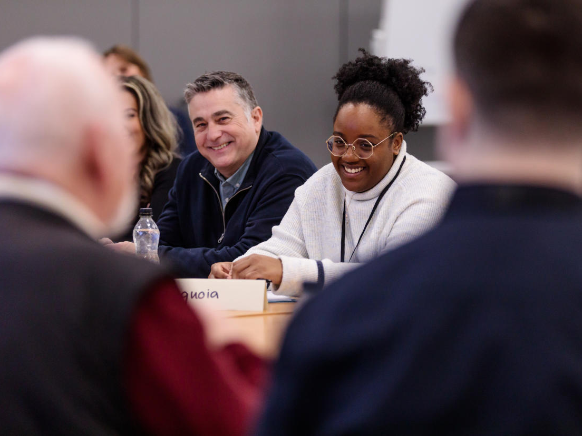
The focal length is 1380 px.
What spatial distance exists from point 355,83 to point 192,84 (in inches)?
54.4

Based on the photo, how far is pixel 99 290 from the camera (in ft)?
5.24

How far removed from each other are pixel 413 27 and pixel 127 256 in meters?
7.52

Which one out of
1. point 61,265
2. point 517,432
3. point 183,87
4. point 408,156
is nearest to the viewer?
point 517,432

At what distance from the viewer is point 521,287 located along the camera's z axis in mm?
1244

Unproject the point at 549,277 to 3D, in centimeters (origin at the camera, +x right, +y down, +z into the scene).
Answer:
(23, 5, 125)

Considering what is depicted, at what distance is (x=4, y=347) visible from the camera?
1.57 meters

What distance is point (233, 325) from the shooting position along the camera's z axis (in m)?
3.72

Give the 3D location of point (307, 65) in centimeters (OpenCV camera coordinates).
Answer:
(13, -120, 1077)

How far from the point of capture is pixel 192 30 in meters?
10.6

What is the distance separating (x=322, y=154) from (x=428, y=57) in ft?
6.82

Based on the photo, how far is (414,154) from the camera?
1052 centimetres

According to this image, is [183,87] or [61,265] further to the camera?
[183,87]

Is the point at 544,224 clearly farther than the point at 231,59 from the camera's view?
No

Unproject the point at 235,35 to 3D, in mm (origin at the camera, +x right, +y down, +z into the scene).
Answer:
(-429, -1414, 10647)

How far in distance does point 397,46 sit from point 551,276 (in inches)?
314

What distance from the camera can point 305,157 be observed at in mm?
6332

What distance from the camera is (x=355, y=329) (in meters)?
1.29

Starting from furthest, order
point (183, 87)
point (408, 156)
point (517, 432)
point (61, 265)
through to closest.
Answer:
1. point (183, 87)
2. point (408, 156)
3. point (61, 265)
4. point (517, 432)

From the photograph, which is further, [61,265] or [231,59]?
[231,59]

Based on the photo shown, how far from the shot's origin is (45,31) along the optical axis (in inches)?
416

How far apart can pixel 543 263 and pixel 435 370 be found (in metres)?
0.14

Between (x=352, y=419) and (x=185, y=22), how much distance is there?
9.48 meters
